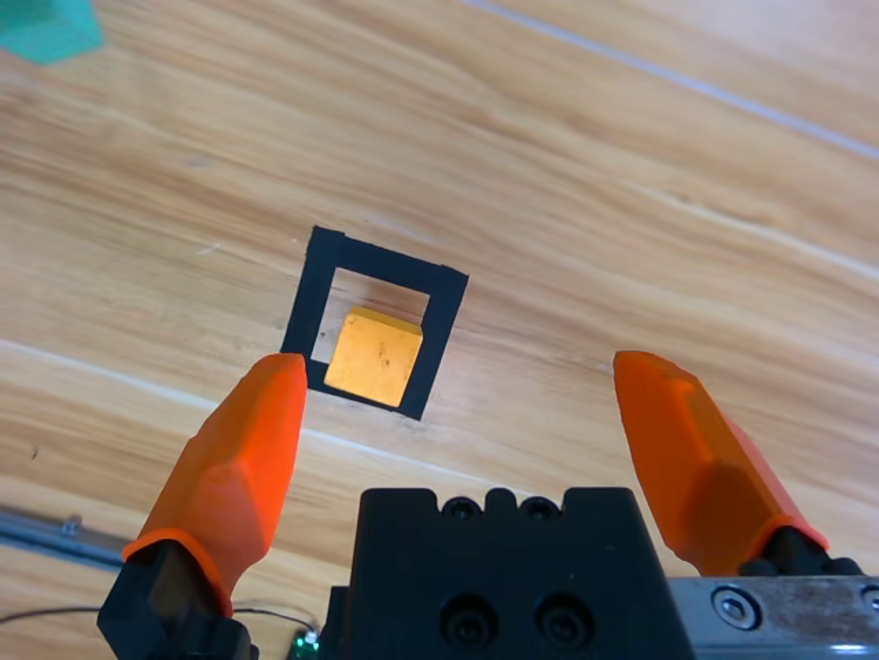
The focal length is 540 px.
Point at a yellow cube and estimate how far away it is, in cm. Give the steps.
Location: (374, 358)
Edges: (337, 343), (412, 368)
Size in pixels = √((412 − 337)² + (368 − 343)²) = 79 px
Real size ≈ 4.0 cm
Distance = focal length × real size / size in pixels = 540 × 4.0 / 79 = 27.3 cm
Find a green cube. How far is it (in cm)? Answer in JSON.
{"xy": [47, 28], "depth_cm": 27.8}
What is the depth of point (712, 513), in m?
0.103
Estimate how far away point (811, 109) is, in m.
0.336
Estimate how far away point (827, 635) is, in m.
0.070
